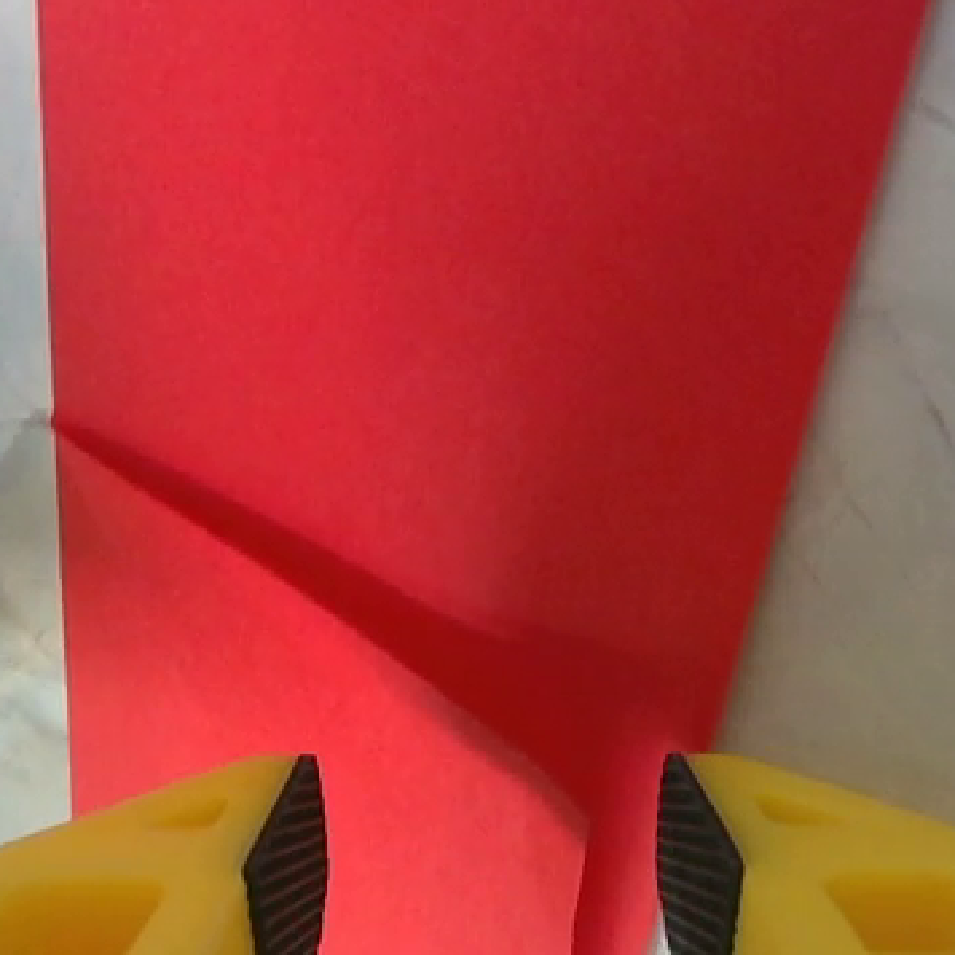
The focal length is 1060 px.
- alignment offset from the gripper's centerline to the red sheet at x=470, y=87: Left 2 millimetres, up 57 millimetres.
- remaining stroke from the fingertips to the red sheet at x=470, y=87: 26 millimetres.
